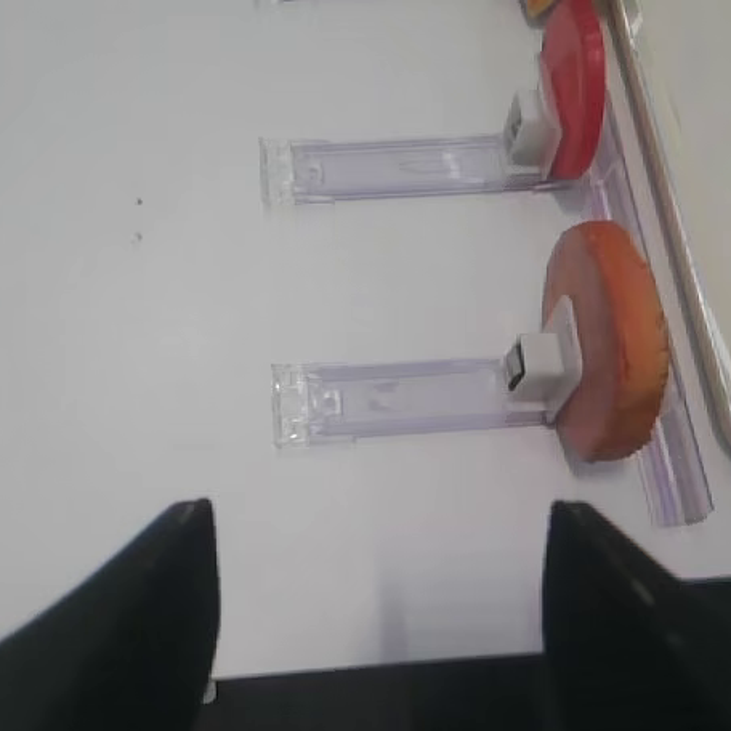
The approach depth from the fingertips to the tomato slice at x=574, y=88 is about 26.9 centimeters.
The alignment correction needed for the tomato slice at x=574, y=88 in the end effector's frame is 9.1 centimeters right and 5.0 centimeters up.
